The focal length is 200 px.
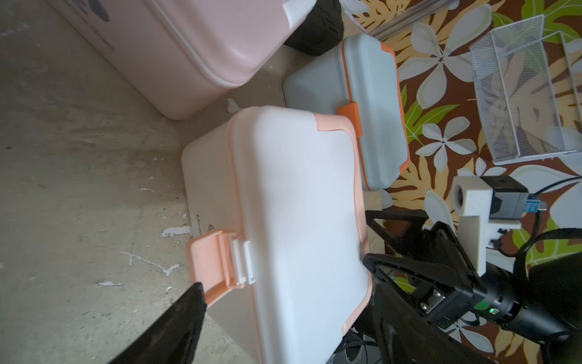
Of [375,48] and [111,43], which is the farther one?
[375,48]

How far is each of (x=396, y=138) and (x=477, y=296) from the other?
0.23m

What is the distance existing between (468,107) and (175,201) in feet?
2.46

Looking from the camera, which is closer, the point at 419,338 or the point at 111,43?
the point at 419,338

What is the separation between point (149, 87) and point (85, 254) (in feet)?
0.51

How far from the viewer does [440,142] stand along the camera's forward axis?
0.62m

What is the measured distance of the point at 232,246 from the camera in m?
0.15

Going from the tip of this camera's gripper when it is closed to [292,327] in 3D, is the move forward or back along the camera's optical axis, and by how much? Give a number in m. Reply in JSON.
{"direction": "forward", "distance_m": 0.055}

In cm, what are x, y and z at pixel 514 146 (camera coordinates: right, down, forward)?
(56.4, -7.7, 50.8)

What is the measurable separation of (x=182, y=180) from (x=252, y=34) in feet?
0.58

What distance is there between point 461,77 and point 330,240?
0.69 meters

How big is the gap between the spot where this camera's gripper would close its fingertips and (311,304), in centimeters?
8.4

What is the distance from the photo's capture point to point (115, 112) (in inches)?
8.07

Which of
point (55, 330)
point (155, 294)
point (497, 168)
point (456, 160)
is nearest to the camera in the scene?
point (55, 330)

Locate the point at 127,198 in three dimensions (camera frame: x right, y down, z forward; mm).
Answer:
(-166, 18, 208)

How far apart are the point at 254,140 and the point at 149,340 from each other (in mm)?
110

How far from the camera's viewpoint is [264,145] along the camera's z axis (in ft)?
0.47

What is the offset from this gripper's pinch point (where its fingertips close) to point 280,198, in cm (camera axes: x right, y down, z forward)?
(-0.7, -3.8, 5.6)

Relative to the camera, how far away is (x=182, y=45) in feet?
0.44

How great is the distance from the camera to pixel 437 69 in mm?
625

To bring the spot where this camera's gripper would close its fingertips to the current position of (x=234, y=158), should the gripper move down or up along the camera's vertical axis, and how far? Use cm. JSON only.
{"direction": "up", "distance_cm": 6.5}

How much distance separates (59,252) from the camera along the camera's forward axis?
0.17 m

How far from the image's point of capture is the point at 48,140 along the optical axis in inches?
6.79

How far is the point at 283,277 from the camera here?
148mm

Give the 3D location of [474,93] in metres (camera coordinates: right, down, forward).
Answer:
(0.512, -0.225, 0.563)

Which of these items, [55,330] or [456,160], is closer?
[55,330]

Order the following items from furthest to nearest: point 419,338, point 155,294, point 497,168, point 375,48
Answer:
point 497,168 → point 375,48 → point 155,294 → point 419,338
